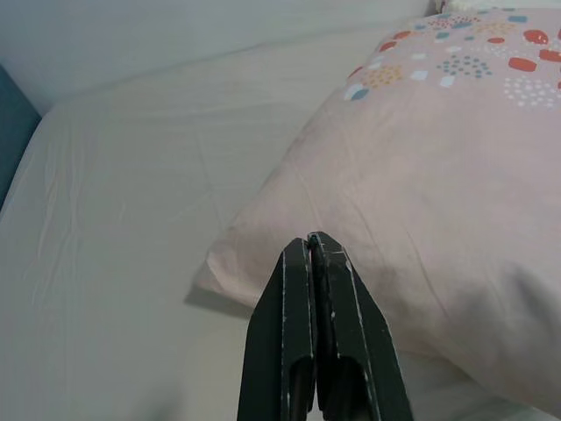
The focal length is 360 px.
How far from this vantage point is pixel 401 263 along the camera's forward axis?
0.310 metres

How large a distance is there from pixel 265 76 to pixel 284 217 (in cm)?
55.7

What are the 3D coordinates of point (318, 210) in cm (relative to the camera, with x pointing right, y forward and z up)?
(3.4, 35.7, -0.1)

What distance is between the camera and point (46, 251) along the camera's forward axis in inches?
22.46

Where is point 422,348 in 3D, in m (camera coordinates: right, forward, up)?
(0.125, 0.326, -0.127)

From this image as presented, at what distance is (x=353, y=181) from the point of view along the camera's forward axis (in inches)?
14.17

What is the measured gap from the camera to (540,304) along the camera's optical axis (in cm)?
26.6

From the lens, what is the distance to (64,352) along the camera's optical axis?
1.488 feet

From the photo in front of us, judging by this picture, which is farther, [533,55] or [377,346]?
[533,55]

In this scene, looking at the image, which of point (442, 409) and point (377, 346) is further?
point (442, 409)

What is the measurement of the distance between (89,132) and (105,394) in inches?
22.77

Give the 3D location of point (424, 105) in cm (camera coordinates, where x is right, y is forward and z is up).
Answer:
(15.8, 40.5, 11.6)

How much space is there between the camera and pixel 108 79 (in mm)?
909

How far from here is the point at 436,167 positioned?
34.5cm

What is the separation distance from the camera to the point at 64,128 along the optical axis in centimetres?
81.2

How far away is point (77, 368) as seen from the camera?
0.437m

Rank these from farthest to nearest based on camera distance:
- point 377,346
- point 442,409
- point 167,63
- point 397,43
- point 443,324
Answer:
point 167,63, point 397,43, point 442,409, point 443,324, point 377,346

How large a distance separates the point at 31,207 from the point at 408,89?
657 millimetres

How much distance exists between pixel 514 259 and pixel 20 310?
0.600 metres

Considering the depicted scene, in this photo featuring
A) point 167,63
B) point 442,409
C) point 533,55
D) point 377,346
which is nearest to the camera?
point 377,346

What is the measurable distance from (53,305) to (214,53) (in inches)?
27.39

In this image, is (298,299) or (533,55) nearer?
(298,299)

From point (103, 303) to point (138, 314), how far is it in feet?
0.196
